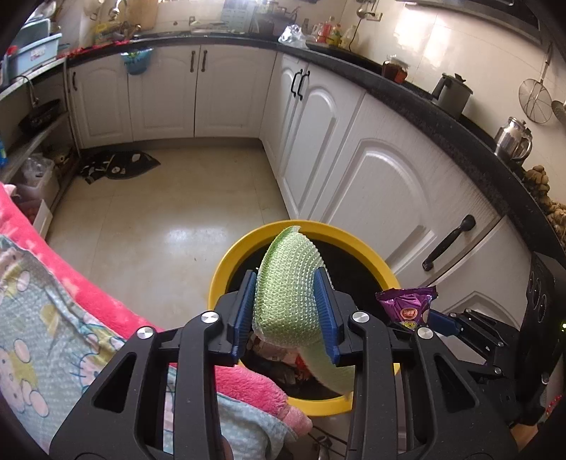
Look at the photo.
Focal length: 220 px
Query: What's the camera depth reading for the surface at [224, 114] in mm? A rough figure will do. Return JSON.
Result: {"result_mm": 1126}
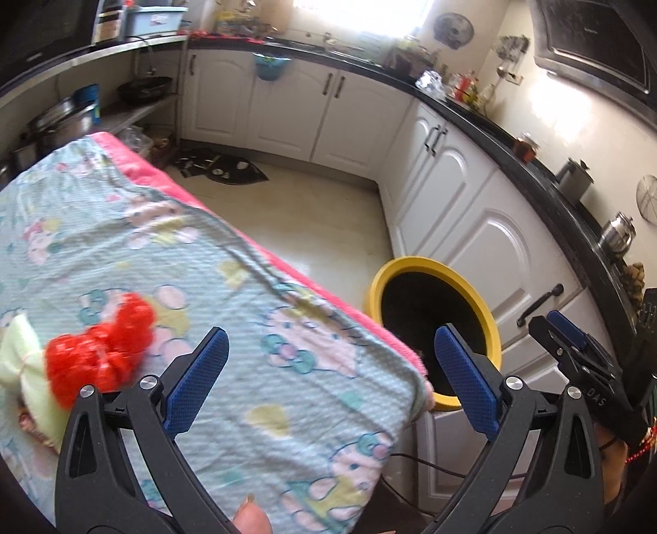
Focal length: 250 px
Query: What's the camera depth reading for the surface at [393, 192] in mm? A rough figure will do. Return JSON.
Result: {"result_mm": 1197}
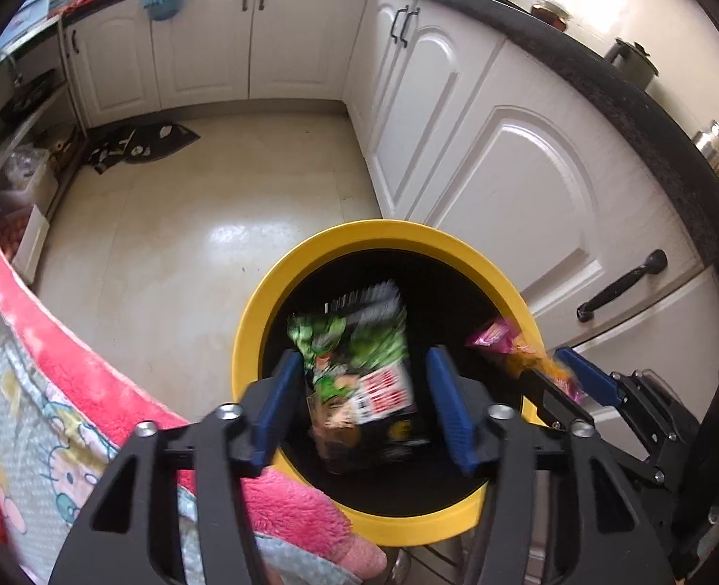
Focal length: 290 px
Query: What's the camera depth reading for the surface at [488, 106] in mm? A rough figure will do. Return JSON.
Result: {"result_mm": 342}
